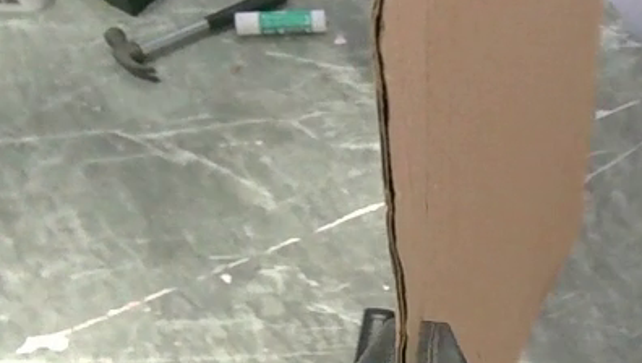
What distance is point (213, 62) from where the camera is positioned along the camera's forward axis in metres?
0.679

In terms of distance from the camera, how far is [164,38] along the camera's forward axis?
0.688 metres

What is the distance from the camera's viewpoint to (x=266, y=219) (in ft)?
1.907

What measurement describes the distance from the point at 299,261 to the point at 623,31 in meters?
0.396

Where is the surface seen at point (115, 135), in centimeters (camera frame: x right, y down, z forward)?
(-16.8, -3.7, 64.0)

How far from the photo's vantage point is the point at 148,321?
0.540 meters

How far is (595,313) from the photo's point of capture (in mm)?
512

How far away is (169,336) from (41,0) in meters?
0.368

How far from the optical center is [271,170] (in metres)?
0.607

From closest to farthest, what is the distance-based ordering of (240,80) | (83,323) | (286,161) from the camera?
(83,323) → (286,161) → (240,80)

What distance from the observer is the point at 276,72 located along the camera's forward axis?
66.8 cm

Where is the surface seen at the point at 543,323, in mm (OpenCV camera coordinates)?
(170, 108, 511)

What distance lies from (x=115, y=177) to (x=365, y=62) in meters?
0.239

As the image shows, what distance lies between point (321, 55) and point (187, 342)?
0.293 metres

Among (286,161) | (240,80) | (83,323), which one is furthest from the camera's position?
(240,80)

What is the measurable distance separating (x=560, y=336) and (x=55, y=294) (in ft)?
1.245

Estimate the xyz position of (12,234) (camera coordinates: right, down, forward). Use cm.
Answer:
(-23.4, 4.3, 59.2)

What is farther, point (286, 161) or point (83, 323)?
point (286, 161)

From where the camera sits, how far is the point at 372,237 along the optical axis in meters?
0.565

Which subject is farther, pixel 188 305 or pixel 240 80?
pixel 240 80

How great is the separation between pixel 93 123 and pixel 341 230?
0.776ft

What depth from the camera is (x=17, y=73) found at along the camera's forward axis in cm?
68.4

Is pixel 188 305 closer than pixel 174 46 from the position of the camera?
Yes
